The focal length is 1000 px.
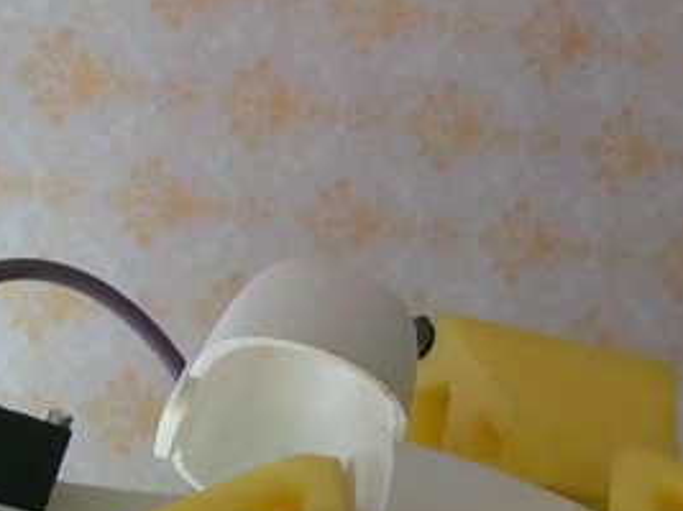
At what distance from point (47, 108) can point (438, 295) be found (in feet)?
0.923

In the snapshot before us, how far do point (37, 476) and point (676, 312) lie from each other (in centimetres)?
60.7

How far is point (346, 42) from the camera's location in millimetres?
649

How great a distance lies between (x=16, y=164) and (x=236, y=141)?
13.7 centimetres

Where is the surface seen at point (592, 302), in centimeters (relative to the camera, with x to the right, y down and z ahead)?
(17.8, 3.4, 70.2)

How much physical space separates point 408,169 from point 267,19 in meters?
0.135

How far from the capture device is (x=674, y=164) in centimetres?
67.9

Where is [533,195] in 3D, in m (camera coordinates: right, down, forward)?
(0.132, -0.041, 0.680)

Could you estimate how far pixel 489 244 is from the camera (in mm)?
688

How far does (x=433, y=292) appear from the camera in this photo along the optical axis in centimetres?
69.5

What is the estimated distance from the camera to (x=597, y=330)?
708 millimetres

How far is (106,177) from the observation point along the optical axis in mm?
666

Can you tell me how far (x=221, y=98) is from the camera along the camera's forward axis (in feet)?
2.150

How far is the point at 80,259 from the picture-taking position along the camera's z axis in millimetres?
679

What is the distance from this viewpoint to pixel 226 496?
0.086 m

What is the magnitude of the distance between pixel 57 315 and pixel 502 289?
0.294 metres

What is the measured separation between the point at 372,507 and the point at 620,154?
62.0 cm

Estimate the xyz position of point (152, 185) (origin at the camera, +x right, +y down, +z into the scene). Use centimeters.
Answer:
(-12.0, -4.7, 66.8)
